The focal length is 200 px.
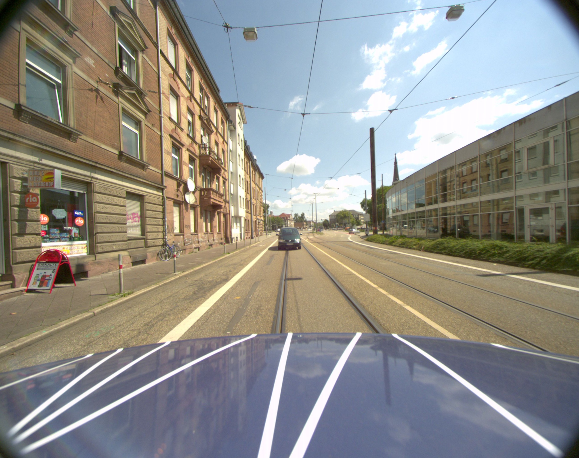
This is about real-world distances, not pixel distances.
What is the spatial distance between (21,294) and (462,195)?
23.5m

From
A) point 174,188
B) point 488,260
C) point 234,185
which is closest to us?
point 488,260

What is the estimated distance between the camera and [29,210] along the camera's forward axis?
5268 mm

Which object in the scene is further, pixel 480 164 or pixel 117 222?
pixel 480 164

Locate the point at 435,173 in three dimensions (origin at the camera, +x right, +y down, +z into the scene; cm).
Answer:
(1296, -517, 1826)

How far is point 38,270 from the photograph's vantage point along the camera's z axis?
17.7 feet

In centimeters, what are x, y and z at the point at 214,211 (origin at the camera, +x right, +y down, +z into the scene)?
(-703, -178, 1876)

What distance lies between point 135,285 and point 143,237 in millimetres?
4069

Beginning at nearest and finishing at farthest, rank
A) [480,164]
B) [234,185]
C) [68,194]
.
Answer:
[68,194]
[480,164]
[234,185]

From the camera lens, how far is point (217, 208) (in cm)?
1873

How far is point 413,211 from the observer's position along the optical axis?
22.6 m

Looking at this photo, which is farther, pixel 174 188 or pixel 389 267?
pixel 174 188

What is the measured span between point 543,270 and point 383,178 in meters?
39.6

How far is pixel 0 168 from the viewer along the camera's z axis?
16.3 ft

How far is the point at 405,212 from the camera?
80.6 ft

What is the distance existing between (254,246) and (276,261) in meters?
11.4

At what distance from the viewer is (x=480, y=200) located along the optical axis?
13.7 m

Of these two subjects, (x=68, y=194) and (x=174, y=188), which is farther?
(x=174, y=188)

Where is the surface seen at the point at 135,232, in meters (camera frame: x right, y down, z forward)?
(-7.20, 0.04, 9.42)

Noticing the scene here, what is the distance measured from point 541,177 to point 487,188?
3.08 metres

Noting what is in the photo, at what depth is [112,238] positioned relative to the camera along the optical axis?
795 centimetres

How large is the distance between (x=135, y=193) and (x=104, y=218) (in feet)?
6.54

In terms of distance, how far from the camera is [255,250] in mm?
17062
